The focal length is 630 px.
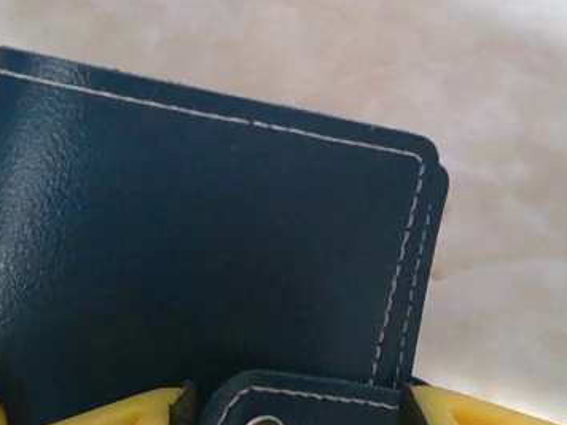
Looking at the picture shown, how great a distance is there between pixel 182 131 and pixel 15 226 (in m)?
0.03

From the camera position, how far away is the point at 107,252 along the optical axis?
89 millimetres

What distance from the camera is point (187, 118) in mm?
88

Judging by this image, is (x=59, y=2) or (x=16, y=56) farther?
(x=59, y=2)

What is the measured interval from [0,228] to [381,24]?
12.5 centimetres

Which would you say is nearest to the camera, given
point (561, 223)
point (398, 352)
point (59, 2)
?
point (398, 352)

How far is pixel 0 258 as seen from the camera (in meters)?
0.09

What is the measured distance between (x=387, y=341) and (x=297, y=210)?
0.03 meters

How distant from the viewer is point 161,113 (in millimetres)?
88

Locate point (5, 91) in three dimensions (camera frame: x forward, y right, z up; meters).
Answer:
(0.084, -0.037, 0.016)

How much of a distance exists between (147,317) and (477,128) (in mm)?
108

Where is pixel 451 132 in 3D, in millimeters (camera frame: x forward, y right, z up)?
(166, 45, 21)

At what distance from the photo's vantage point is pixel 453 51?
6.63 inches

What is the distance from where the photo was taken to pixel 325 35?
7.11 inches

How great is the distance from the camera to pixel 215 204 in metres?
0.09

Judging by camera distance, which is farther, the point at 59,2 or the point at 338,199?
the point at 59,2

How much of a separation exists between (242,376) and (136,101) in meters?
0.04

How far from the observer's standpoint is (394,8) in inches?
6.89

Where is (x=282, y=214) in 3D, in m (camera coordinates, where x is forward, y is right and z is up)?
(0.092, 0.000, 0.000)

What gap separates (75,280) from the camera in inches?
3.49

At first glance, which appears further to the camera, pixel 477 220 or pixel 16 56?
pixel 477 220

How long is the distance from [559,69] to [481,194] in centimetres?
3.8

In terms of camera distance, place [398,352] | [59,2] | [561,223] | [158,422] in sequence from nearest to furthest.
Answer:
1. [158,422]
2. [398,352]
3. [561,223]
4. [59,2]
